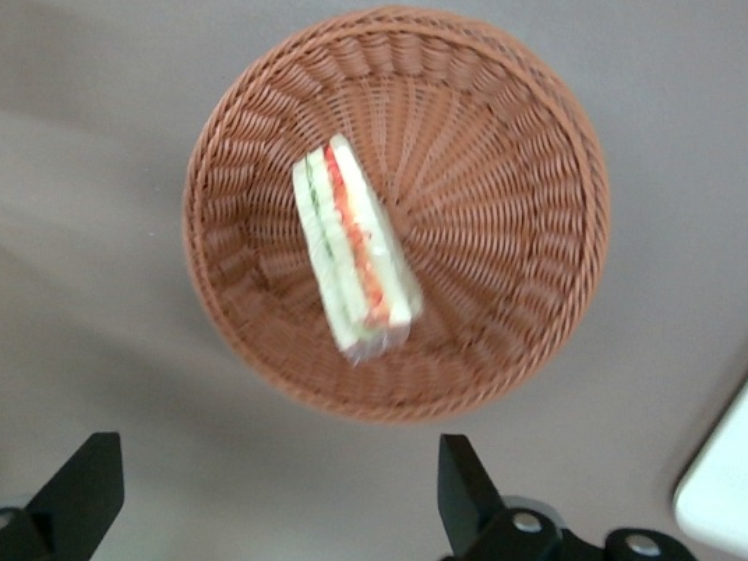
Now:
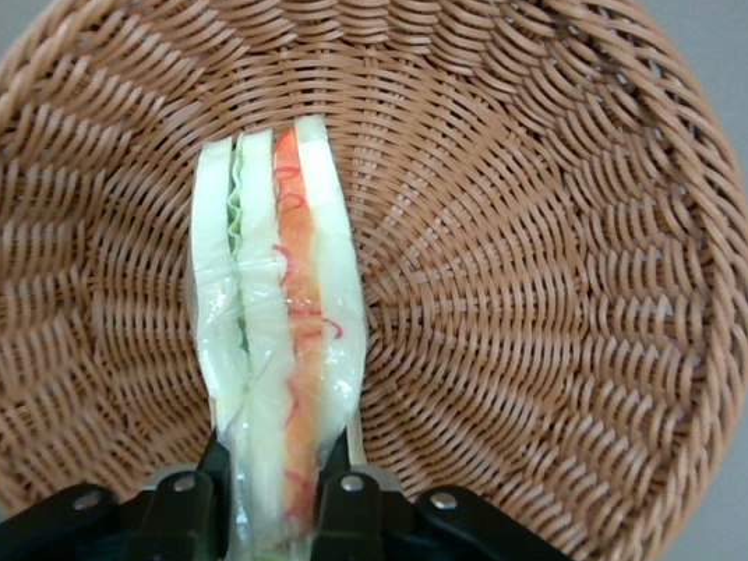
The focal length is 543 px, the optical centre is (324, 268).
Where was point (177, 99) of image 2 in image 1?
[271, 140]
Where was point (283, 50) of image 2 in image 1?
[318, 95]
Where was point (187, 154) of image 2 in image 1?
[285, 167]
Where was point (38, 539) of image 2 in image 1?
on the gripper
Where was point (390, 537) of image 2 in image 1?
on the gripper
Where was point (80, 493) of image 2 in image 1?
on the gripper
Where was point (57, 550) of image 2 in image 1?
on the gripper
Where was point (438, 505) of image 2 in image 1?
on the gripper
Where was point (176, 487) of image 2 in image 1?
on the gripper
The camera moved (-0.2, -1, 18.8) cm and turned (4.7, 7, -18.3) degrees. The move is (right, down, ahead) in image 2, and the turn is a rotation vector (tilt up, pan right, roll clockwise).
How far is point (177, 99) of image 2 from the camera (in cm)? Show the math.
In image 1: (271, 140)
Lens distortion: small
Without the rotation = (271, 140) rotated by (-4.7, -7, 18.3) degrees = (242, 163)
Shift in x = 242 − 177 = 65 px
Pixels from centre = 242 − 324 = -82 px
Depth = (focal length × move right − pixels from centre × move ahead) / shift = (543 × (-0.2) − (-82) × 18.8) / 65 = (-108.6 − (-1541.6)) / 65 = 1433 / 65 = 22.0 cm
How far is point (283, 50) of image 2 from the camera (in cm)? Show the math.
In image 1: (318, 95)
Lens distortion: small
Without the rotation = (318, 95) rotated by (-4.7, -7, 18.3) degrees = (300, 138)
Shift in y = 138 − 50 = 88 px
Pixels from centre = 138 − 268 = -130 px
Depth = (focal length × move down − pixels from centre × move ahead) / shift = (543 × (-1) − (-130) × 18.8) / 88 = (-543 − (-2444)) / 88 = 1901 / 88 = 21.6 cm
